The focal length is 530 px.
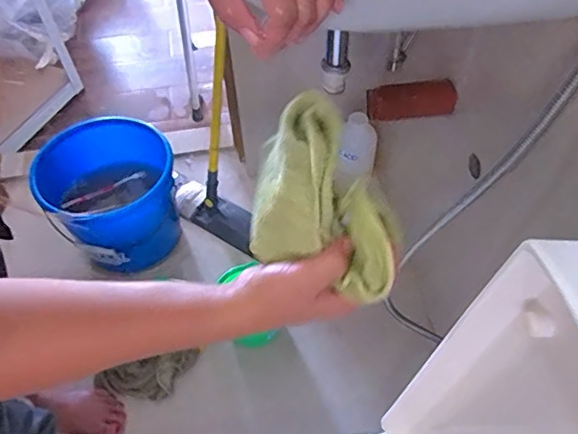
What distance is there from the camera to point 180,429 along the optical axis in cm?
98.3

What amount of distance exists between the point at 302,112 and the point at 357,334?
754 millimetres

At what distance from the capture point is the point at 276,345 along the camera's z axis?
3.494ft

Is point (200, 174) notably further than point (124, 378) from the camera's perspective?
Yes

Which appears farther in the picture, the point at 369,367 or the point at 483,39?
the point at 369,367

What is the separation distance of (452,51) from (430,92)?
66mm

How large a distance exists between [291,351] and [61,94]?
108.8 centimetres

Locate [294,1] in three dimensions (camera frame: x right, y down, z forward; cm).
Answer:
(0.4, -14.2, 34.9)

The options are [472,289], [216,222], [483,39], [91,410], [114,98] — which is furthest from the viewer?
[114,98]

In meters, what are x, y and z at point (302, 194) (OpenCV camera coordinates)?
(0.009, -0.015, 0.362)

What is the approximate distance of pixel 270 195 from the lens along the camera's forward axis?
15.42 inches

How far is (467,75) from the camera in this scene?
2.495 feet

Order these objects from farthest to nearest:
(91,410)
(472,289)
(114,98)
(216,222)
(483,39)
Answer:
(114,98) → (216,222) → (91,410) → (472,289) → (483,39)

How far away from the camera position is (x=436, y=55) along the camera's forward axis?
80.0 centimetres

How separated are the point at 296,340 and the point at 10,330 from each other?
29.72 inches

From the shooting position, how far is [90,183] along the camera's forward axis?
1.16 meters

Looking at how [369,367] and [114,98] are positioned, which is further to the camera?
[114,98]

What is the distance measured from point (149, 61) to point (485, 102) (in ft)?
4.15

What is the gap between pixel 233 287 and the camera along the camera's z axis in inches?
15.51

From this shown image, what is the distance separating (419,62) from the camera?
83.1 centimetres

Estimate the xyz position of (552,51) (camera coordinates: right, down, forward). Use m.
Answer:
(0.275, -0.172, 0.535)

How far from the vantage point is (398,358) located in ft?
3.38

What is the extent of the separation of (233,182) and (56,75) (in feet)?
2.34
